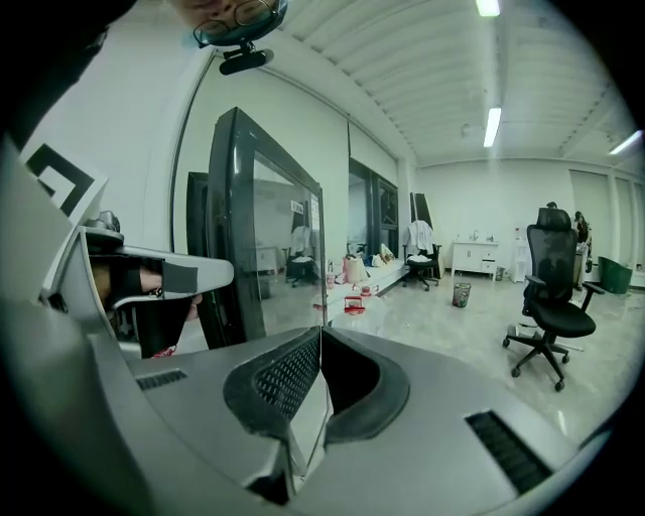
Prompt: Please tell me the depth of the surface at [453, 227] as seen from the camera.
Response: Roughly 111.1 in.

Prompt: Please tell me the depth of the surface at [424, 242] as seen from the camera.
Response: Roughly 99.1 in.

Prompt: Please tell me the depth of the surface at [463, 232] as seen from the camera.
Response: Roughly 105.3 in.

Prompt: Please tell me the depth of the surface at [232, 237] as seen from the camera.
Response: Roughly 6.1 in.

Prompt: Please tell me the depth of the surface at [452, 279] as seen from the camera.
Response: Roughly 98.4 in.

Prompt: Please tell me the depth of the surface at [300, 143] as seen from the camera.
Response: Roughly 48.5 in.

